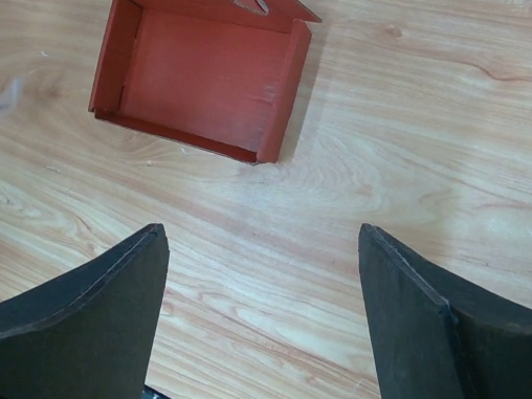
L/R offset from the jaws to the box @ [206, 38] - 0.031 m left
the box @ [206, 38] along-axis offset from fingertips - 0.176 m
